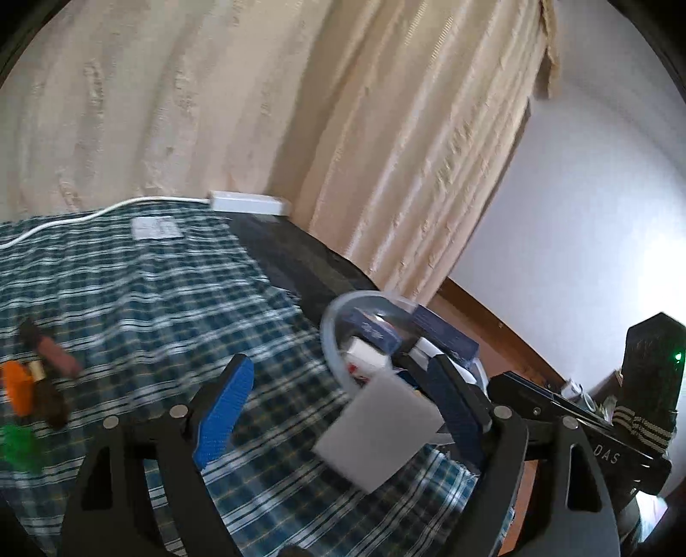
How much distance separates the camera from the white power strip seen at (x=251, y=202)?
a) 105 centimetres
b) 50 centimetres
b
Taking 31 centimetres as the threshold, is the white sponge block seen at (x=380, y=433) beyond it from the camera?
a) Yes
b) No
b
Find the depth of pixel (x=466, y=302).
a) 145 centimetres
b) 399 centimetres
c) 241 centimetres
c
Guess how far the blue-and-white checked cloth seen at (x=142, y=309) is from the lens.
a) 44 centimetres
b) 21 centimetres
b
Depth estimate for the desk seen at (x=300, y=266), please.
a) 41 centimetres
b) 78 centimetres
a
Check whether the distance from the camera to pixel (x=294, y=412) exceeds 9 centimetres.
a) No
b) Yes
b
